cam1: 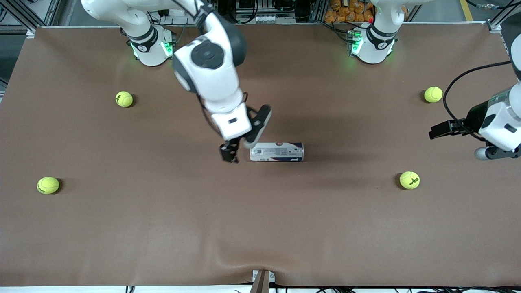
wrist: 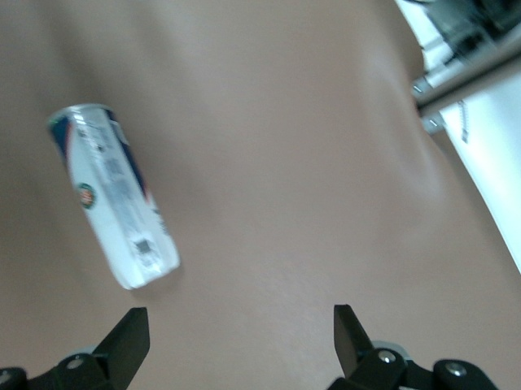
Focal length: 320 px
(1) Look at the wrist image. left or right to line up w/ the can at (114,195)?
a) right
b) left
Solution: b
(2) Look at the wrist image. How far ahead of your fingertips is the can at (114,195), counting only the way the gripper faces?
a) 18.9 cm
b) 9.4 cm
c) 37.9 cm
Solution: a
